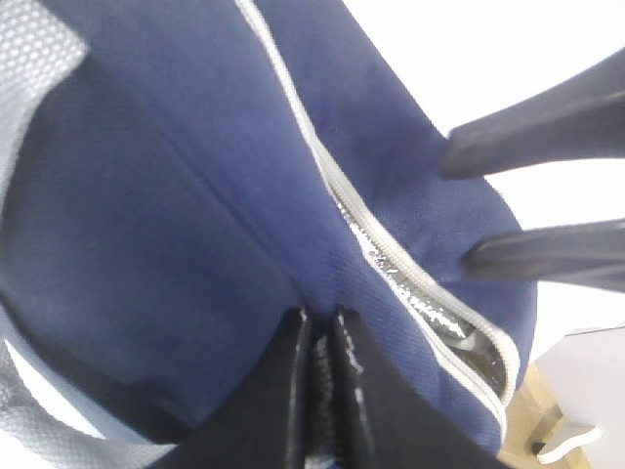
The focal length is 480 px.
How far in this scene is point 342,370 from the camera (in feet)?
0.32

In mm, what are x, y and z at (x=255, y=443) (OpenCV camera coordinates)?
(-8, 33, 71)

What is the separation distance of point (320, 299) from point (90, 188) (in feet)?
0.19

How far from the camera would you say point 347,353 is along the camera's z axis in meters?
0.10

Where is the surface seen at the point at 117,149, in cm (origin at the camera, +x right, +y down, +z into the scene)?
(-4.4, -1.6, 10.9)

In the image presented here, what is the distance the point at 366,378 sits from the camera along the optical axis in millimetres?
90

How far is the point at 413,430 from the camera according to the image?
74 millimetres

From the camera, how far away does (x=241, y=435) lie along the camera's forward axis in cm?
7.4

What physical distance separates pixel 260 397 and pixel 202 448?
16 mm

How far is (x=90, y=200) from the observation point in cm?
11.1

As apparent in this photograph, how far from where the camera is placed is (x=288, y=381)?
0.299 ft

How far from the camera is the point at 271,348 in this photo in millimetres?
102

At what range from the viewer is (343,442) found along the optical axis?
92 mm

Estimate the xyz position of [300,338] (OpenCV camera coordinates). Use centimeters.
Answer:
(-0.3, 2.6, 10.3)
